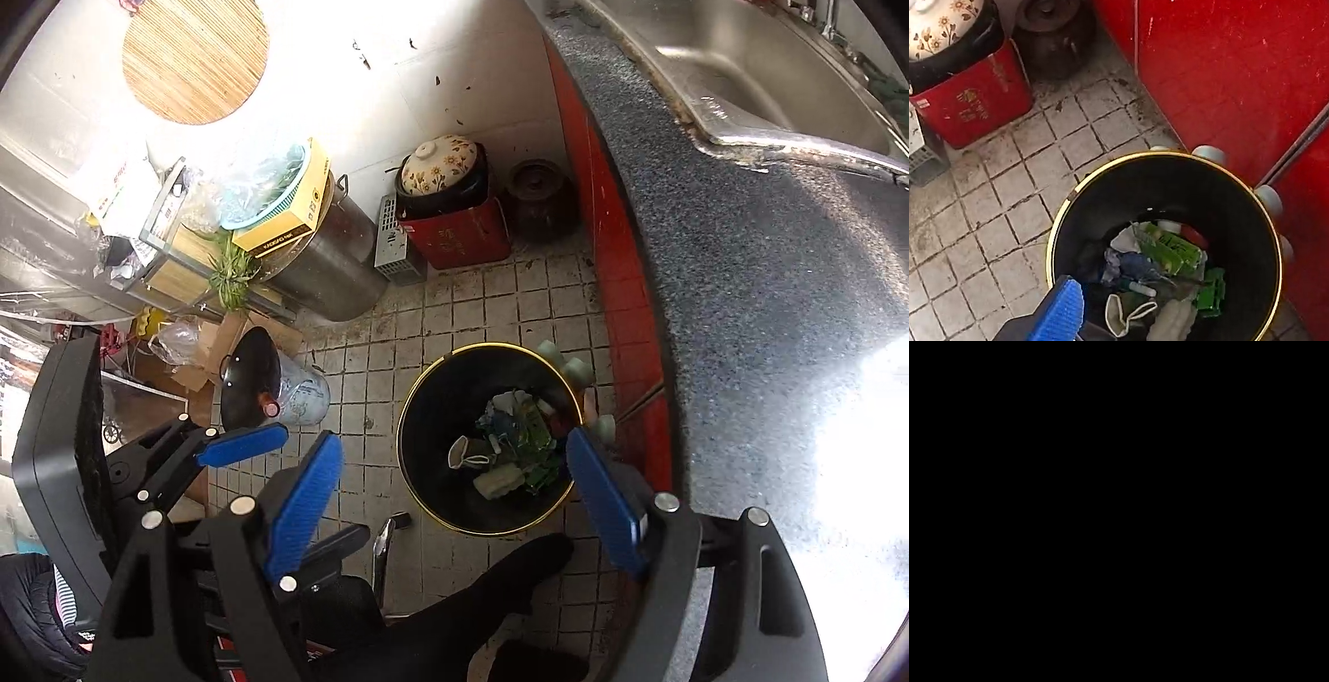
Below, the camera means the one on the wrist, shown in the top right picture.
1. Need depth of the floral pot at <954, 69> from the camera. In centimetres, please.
Estimated at 75.6 centimetres.
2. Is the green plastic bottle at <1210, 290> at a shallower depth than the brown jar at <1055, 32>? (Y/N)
Y
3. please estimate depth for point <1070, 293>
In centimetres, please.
I'd say 11.1 centimetres.
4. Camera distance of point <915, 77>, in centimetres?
About 75.6 centimetres.
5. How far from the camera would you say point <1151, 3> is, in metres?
About 0.602 metres.
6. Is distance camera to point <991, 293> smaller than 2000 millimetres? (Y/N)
Y
